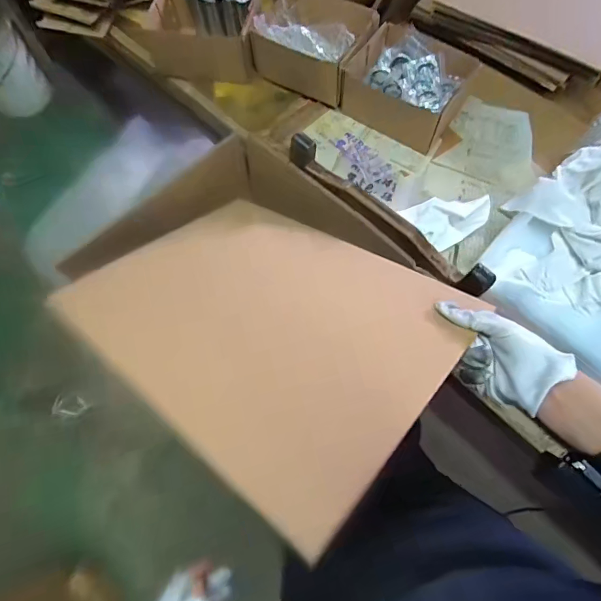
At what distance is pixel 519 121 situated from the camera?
0.769 m

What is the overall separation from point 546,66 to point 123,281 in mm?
873

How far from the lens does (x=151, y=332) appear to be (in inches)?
23.80

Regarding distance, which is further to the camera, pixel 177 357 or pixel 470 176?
pixel 470 176

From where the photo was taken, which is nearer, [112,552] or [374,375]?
[374,375]

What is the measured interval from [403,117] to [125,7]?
65.6 centimetres

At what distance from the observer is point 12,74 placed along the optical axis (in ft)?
5.540

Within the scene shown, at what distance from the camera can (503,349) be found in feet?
1.271

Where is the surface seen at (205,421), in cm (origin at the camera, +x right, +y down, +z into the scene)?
(-15.3, 19.5, 62.8)

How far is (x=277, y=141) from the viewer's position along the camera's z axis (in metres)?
0.722

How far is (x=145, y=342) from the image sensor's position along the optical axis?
604mm

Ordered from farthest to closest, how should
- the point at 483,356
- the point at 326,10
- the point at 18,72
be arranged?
the point at 18,72 → the point at 326,10 → the point at 483,356

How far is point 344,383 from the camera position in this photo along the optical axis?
2.013 ft

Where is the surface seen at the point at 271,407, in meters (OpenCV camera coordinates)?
(-0.048, 0.176, 0.643)

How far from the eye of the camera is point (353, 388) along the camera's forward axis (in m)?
0.609

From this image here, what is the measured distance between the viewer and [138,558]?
1171mm

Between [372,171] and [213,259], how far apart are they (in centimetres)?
33.5

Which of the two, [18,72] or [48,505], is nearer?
[48,505]

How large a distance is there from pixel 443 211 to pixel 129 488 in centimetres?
126.7

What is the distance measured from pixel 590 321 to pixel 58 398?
1.600 metres

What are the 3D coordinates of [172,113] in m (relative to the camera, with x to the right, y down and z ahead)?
(-0.433, -0.634, 1.324)

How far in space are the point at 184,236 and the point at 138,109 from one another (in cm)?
109.4

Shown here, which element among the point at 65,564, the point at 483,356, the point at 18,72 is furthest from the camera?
the point at 18,72
